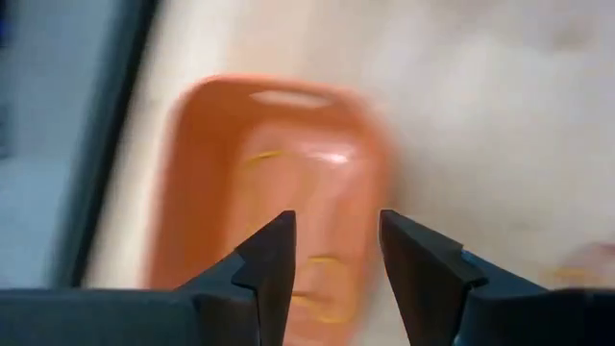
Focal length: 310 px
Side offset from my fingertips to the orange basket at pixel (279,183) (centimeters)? 2.9 cm left
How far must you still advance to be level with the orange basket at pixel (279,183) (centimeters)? 8.0 cm
